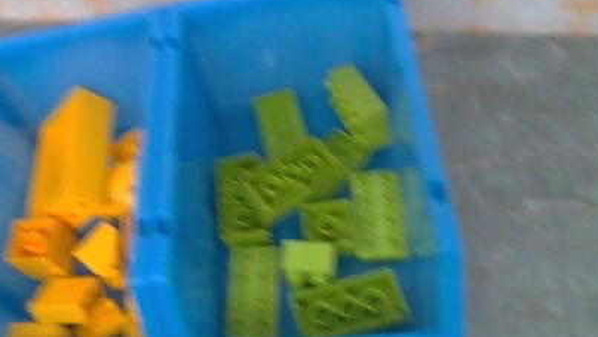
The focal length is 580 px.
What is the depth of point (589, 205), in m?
0.370
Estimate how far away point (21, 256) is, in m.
0.406
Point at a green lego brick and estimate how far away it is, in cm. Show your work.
Location: (254, 264)
Edges: (229, 292), (279, 292)
Size in pixels = 279 - 229 = 50 px
Real size: about 3.3 cm
Distance from the camera = focal length * real size / size in pixels = 580 * 3.3 / 50 = 38.3 cm
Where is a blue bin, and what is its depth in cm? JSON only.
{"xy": [186, 67], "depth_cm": 38.5}
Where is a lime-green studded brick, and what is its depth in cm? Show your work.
Location: (356, 305)
Edges: (296, 319), (402, 294)
Size in pixels = sqrt((402 - 296)^2 + (319 - 294)^2) = 109 px
Real size: about 6.5 cm
Distance from the camera = focal length * real size / size in pixels = 580 * 6.5 / 109 = 34.6 cm
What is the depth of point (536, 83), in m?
0.425
